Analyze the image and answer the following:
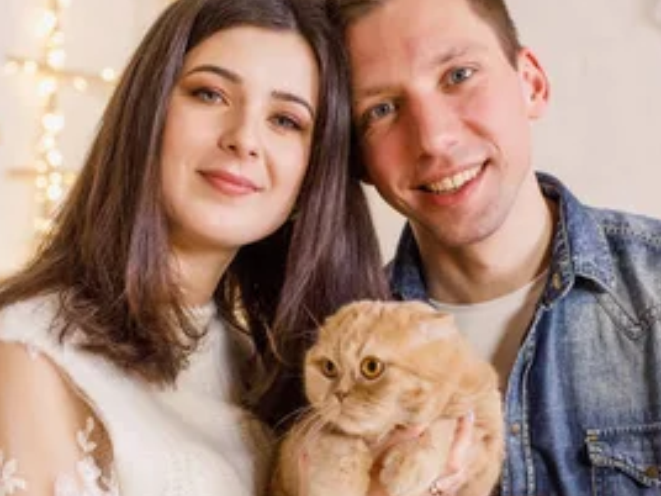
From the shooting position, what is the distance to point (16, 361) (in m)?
1.23

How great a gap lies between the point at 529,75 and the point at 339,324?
2.13ft

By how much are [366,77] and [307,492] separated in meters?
0.65

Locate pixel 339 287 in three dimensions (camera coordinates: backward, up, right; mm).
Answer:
(-1639, -58, 13)

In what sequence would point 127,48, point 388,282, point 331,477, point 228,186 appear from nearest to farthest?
point 331,477, point 228,186, point 388,282, point 127,48

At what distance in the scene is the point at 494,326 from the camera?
5.45ft

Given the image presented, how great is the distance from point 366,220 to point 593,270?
34cm

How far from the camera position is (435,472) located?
1265mm

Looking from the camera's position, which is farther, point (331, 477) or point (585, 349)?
point (585, 349)

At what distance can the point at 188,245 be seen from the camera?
1.53 m

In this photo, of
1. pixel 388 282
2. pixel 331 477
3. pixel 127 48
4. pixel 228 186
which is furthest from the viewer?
pixel 127 48

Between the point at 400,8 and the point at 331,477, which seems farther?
the point at 400,8

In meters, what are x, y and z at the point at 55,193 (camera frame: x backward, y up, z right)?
(-3.32, 0.15, -0.79)

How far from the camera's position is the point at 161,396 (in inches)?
56.4

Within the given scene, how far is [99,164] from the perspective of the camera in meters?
1.49

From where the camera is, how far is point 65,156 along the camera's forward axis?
3.42 meters

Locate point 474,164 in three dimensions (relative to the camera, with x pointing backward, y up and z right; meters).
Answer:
(-1.57, 0.12, 0.20)

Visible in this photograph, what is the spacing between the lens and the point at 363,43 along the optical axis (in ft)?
5.41

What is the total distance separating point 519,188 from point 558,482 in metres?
0.42

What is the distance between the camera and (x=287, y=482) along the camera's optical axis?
4.61ft

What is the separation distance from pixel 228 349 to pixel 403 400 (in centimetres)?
43

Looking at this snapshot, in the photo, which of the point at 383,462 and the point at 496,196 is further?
the point at 496,196

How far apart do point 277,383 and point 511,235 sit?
1.32ft
